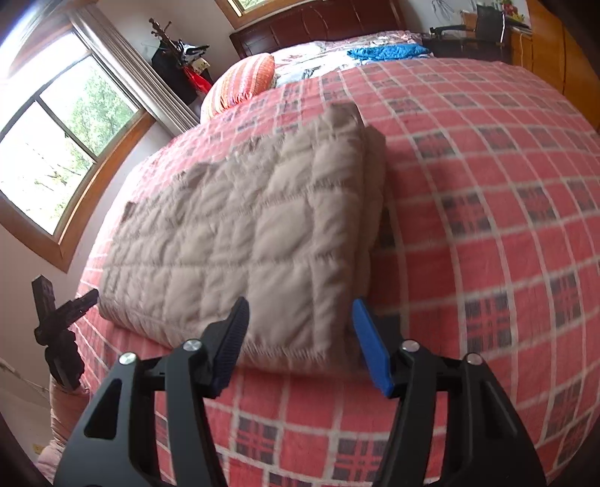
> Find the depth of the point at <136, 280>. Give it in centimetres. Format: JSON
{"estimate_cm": 24.7}
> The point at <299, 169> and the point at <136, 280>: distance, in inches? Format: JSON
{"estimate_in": 9.7}
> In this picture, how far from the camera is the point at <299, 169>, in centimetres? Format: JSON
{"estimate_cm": 19.6}
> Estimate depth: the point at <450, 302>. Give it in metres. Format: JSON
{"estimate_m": 0.143}
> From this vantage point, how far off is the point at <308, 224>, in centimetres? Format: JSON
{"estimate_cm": 16.6}
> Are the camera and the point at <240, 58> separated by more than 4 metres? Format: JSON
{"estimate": false}
